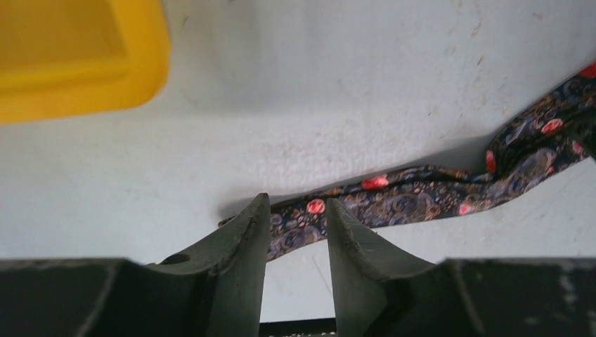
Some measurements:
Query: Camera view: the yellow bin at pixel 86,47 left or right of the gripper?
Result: The yellow bin at pixel 86,47? left.
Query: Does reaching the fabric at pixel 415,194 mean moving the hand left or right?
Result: Right, no doubt.
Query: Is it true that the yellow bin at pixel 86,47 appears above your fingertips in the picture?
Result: Yes.
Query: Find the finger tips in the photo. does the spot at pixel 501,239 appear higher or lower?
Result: The spot at pixel 501,239 is lower in the photo.
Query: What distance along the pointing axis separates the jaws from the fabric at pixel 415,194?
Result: Still 0.041 m.
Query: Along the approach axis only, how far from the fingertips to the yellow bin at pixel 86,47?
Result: Looks like 0.080 m.
